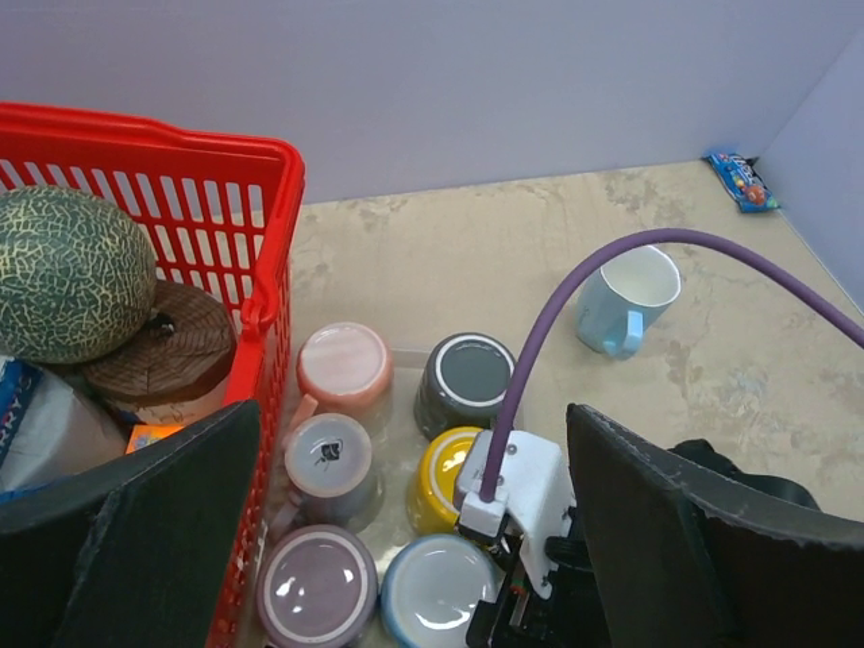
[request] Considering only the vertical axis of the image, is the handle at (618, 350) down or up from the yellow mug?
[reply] up
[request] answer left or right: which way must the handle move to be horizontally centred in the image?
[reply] left
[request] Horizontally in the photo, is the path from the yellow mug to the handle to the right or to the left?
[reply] right
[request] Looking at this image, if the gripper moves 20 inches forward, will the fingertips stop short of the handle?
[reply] no
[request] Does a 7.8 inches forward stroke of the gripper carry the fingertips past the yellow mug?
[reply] yes
